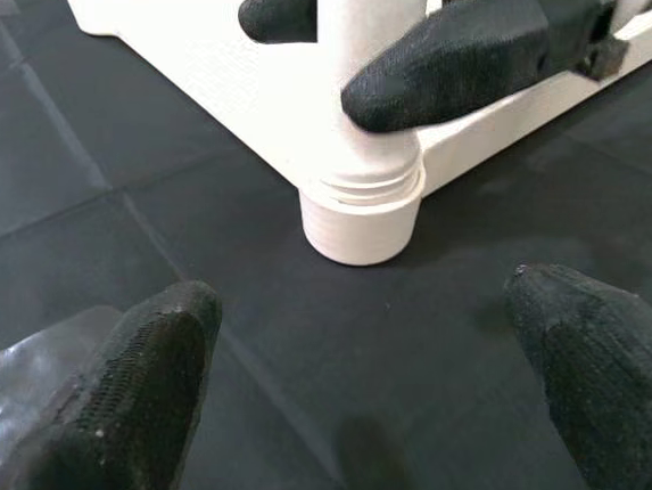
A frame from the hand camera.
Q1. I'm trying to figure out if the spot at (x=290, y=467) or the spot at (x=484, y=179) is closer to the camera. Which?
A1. spot at (x=290, y=467)

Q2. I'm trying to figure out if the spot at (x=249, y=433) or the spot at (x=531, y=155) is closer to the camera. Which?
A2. spot at (x=249, y=433)

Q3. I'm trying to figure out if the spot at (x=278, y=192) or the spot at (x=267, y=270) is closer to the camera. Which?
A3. spot at (x=267, y=270)

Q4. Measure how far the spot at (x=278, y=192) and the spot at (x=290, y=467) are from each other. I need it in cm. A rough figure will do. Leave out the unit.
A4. 14

